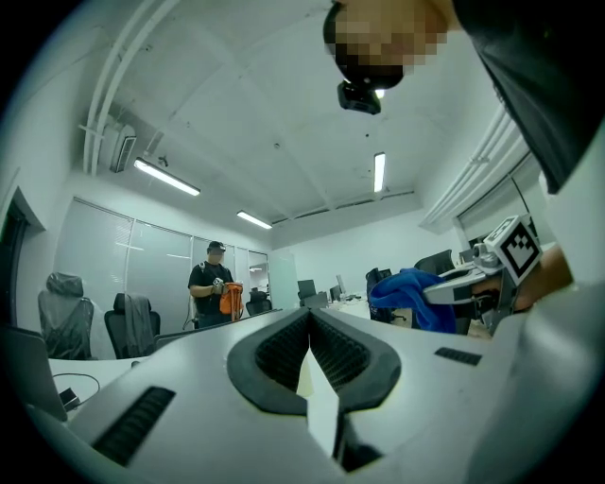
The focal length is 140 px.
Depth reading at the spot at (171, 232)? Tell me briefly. Depth: 2.01 m.
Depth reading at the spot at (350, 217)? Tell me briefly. Depth: 4.15 m.
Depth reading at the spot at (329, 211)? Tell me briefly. Depth: 4.47 m.
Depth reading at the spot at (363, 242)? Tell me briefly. Depth: 3.81 m.
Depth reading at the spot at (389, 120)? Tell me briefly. Depth: 1.74 m.
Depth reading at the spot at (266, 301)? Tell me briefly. Depth: 2.17 m.
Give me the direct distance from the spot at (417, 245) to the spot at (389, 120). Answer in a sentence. It's about 3.03 m.
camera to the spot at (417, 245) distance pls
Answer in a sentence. It's 3.22 m away.
